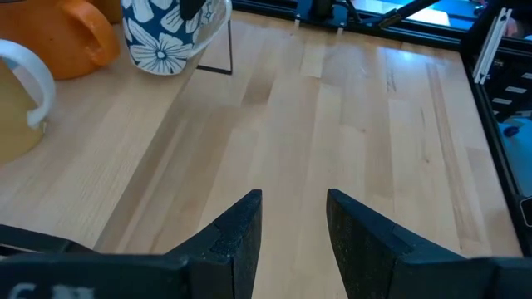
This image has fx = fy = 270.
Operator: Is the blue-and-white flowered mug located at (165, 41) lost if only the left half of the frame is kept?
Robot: No
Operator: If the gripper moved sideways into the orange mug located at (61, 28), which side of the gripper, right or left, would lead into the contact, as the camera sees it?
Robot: Left
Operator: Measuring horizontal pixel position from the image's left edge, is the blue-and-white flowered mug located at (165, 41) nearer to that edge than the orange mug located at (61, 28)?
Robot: No
